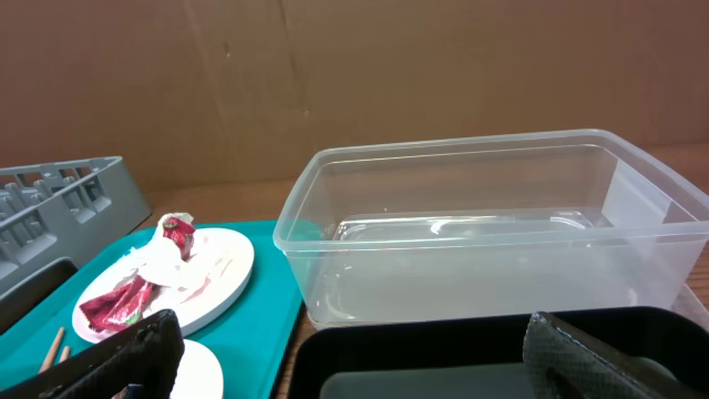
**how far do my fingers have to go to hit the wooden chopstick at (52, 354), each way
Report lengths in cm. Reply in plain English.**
The fingertips need to go 28.7 cm left, 20.6 cm down and 17.4 cm forward.

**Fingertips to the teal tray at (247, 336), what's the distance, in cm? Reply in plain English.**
27.4 cm from the fingertips.

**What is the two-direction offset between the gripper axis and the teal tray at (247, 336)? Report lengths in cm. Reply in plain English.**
The in-plane displacement from the gripper axis to the teal tray at (247, 336) amounts to 9.8 cm left and 18.4 cm down.

